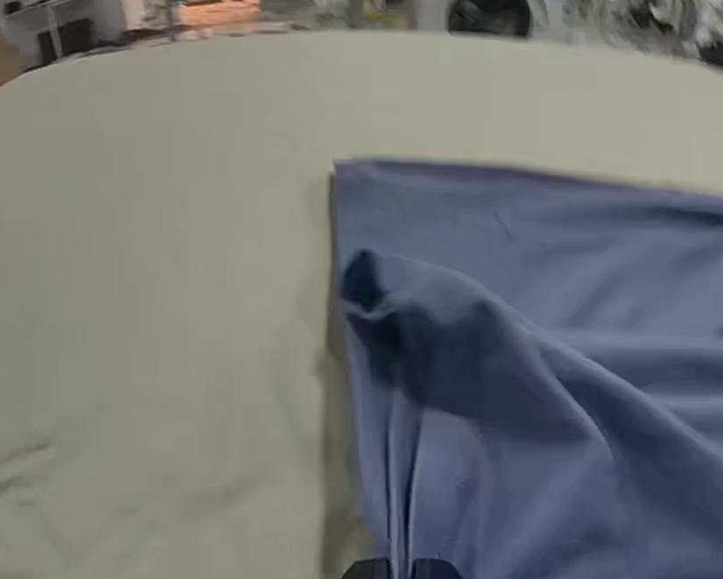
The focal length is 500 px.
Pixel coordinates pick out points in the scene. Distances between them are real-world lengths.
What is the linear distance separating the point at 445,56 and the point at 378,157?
441 millimetres

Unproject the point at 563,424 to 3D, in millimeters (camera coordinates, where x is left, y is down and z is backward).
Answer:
(-74, 48, -167)

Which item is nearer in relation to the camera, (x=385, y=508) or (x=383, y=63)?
(x=385, y=508)

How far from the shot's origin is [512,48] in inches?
29.85

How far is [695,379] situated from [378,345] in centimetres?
14.2

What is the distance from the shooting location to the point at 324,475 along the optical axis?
0.159m

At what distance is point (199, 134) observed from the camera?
16.55 inches

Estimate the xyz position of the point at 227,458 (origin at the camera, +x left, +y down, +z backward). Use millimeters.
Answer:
(48, 58, -165)

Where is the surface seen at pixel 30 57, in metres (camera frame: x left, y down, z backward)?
(3.712, -2.678, -4.502)

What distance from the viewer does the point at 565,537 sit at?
13.9cm

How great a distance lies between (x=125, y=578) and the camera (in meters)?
0.128

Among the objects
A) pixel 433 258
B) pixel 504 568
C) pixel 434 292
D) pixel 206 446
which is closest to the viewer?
pixel 504 568

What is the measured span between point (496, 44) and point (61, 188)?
2.350ft

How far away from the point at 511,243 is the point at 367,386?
12.9 centimetres

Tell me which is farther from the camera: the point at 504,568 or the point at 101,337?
the point at 101,337

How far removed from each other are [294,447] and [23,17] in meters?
6.331

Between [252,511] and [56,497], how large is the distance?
7.5 cm

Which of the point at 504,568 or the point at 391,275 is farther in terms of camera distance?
the point at 391,275

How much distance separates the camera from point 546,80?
587 millimetres

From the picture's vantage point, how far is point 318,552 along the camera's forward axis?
5.41 inches

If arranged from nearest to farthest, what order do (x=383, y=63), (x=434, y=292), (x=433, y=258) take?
(x=434, y=292)
(x=433, y=258)
(x=383, y=63)

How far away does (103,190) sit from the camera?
1.120ft

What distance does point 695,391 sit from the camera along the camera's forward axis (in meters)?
0.183
